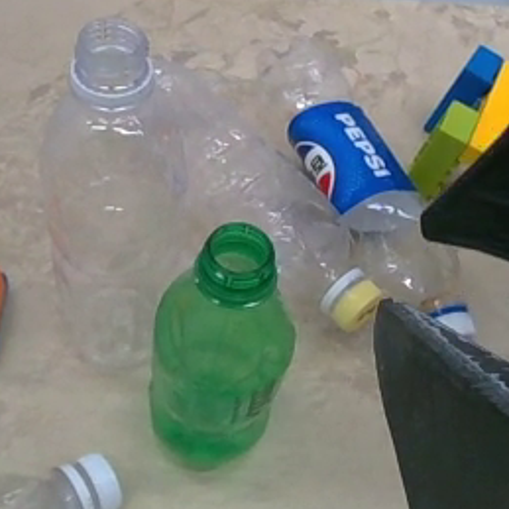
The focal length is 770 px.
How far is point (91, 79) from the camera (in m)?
0.28
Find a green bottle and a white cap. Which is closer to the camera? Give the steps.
Green bottle: at (225, 335), depth ≈ 30.0 cm
White cap: at (93, 480), depth ≈ 35.2 cm
Depths: 30.0 < 35.2
Answer: green bottle
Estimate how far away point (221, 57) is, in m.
0.60
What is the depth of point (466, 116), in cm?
47.9
